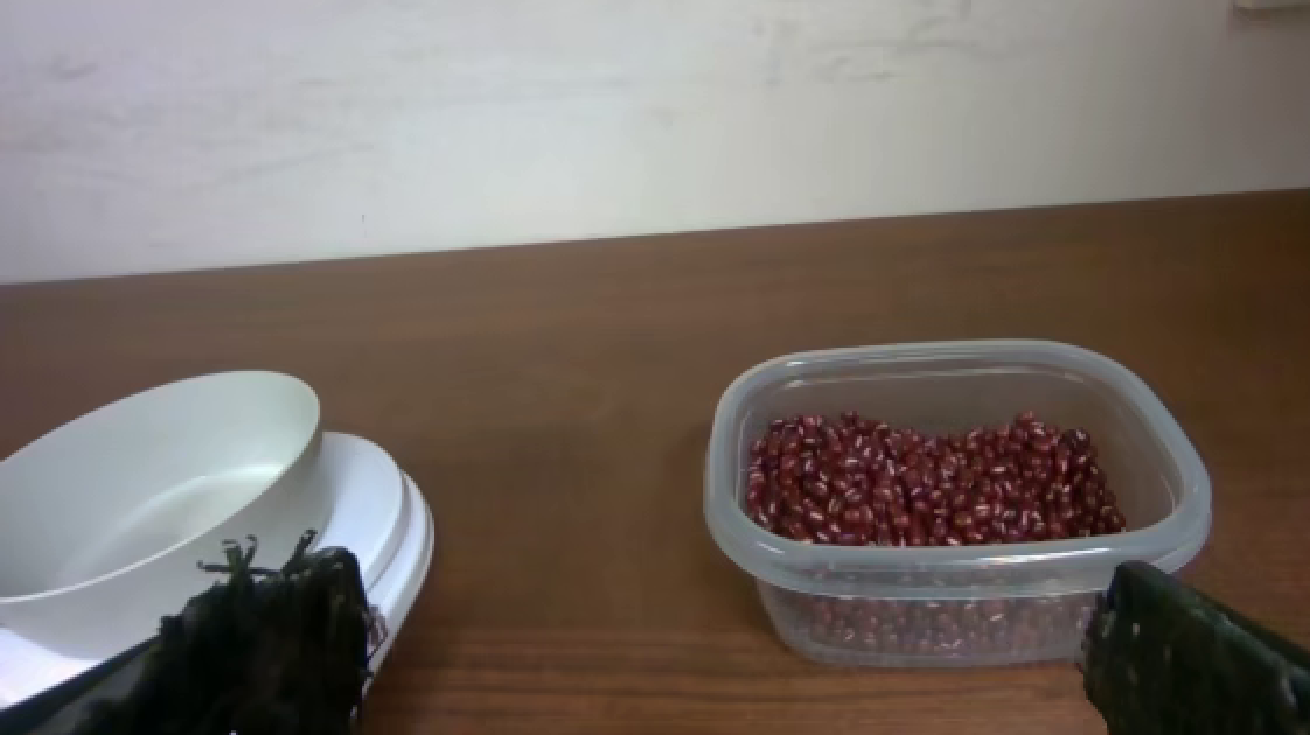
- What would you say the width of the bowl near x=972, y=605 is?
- 154 millimetres
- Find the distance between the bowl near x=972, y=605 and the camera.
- 234 millimetres
